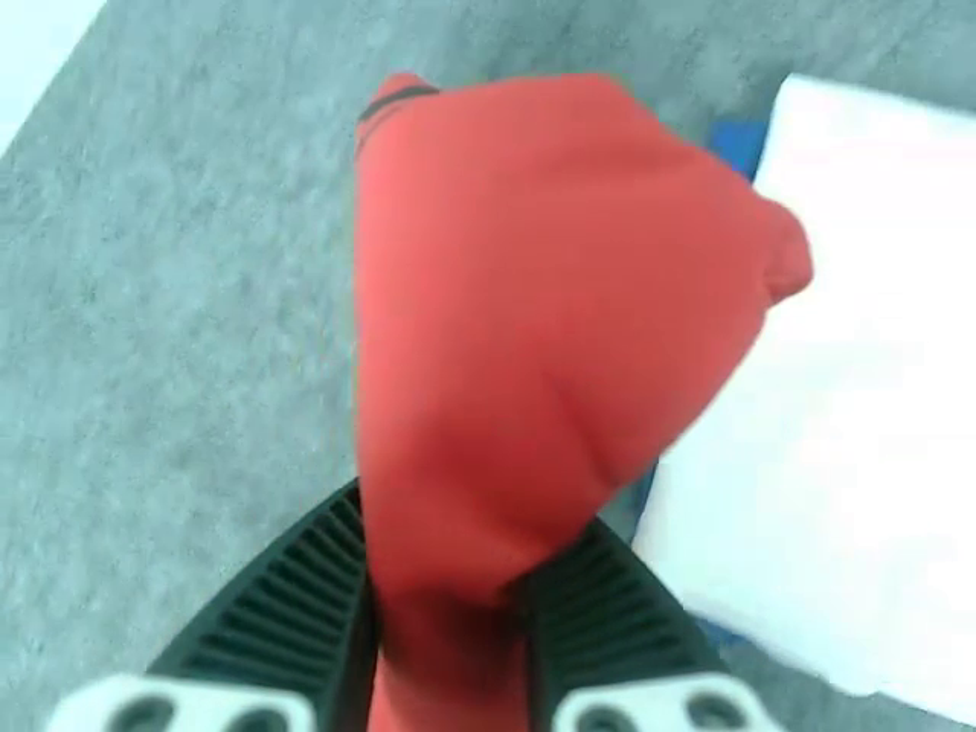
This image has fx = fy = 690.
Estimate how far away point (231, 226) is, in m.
0.305
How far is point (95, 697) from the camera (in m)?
0.071
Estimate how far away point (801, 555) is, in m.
0.215
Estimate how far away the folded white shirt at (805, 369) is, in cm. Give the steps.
Actual span: about 18.9 cm
Edges: (805, 80), (805, 668)
Span in the image = 668 - 80 = 588 px
Depth = focal length * actual span / span in the image = 690 * 18.9 / 588 = 22.2 cm
